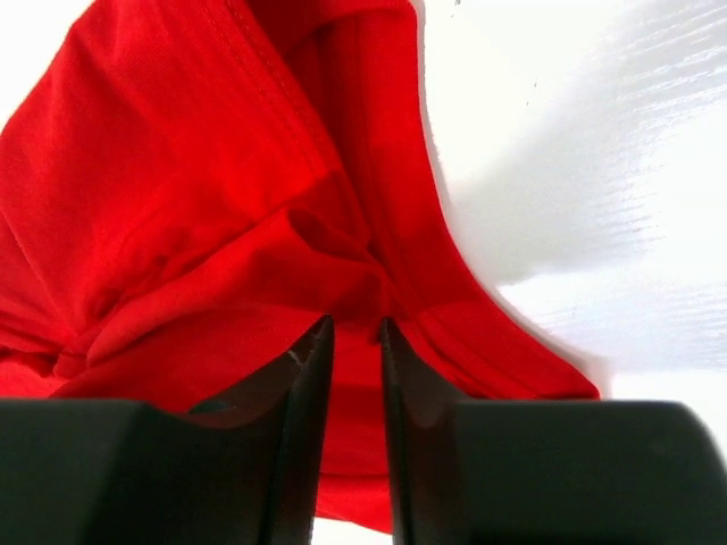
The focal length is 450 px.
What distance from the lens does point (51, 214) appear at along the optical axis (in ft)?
0.536

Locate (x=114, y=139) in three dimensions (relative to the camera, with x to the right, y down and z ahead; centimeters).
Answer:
(-8.5, -4.3, 14.4)

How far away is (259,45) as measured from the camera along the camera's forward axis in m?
0.104

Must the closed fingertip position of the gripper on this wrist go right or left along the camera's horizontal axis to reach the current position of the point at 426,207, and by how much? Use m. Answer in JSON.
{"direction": "right", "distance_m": 0.022}

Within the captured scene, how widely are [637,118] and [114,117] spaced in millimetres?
149

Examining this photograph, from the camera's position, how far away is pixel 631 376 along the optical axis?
0.474ft

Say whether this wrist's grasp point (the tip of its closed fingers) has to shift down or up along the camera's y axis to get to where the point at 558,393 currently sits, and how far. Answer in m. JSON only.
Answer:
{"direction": "down", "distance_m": 0.024}

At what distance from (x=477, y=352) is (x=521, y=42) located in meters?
0.097

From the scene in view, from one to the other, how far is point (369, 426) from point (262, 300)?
0.217ft

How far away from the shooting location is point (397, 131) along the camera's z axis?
12.4 centimetres

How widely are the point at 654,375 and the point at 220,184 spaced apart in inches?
6.03

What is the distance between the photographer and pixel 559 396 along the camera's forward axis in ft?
0.505

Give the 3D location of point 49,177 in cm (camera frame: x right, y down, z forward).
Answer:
(-11.3, -3.2, 15.4)

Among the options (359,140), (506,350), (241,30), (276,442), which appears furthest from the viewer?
(506,350)

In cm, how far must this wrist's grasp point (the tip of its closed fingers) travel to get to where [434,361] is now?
3.4

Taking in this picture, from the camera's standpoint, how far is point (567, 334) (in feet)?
0.470

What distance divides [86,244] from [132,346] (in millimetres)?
43

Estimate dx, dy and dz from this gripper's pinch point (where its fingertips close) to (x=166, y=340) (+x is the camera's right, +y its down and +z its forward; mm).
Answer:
(-74, 8, 21)

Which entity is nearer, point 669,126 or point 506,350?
point 669,126

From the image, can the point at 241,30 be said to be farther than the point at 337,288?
No

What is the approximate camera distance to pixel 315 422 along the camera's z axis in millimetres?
113

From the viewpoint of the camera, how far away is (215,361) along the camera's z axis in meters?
0.172

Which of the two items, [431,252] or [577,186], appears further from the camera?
[431,252]

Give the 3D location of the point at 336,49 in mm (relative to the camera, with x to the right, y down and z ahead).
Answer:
(-10, -58, 117)

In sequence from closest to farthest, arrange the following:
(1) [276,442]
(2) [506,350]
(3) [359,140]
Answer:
1. (1) [276,442]
2. (3) [359,140]
3. (2) [506,350]

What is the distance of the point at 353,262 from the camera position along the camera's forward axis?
13.8 cm

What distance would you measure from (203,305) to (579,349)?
125 mm
